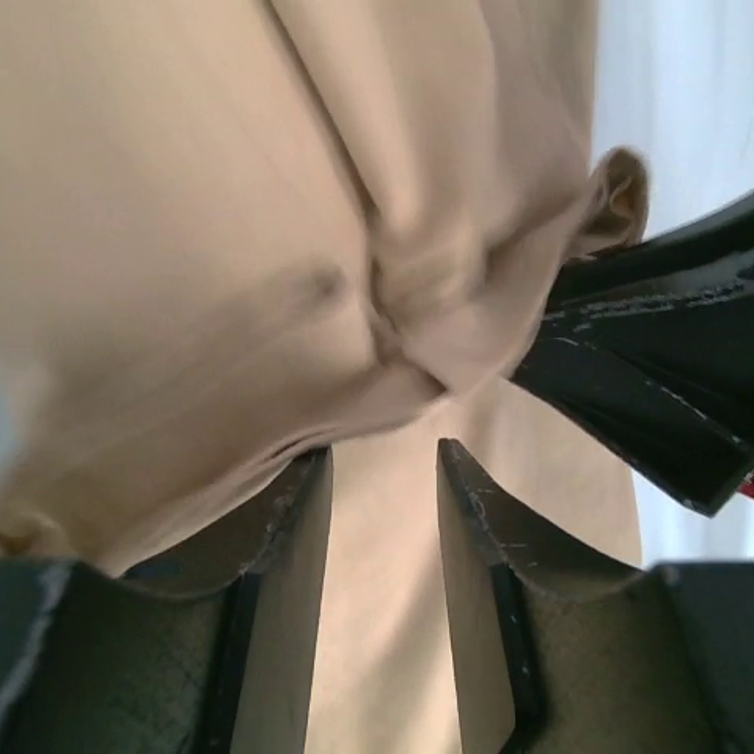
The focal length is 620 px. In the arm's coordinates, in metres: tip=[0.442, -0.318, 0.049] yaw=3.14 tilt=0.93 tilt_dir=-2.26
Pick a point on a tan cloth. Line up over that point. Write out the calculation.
Tan cloth: at (242, 234)
Where the gripper would land: (332, 436)
Gap right in the picture ≈ -0.017 m
Gap up in the picture ≈ 0.053 m
Picture right, in the arm's axes = (cos(yaw), sin(yaw)) = (cos(3.14), sin(3.14)) = (-1.000, 0.002)
Picture up, in the arm's axes = (-sin(yaw), cos(yaw)) = (-0.002, -1.000)
Move = gap right × picture right + gap up × picture up = -0.017 × (-1.000, 0.002) + 0.053 × (-0.002, -1.000) = (0.017, -0.053) m
Goal = tip + move = (0.442, -0.318) + (0.017, -0.053) = (0.459, -0.371) m
Distance to move = √(0.017² + (-0.053)²) = 0.056 m
Lined up before the move (within 0.02 m)? 0.056 ≥ 0.02, so no
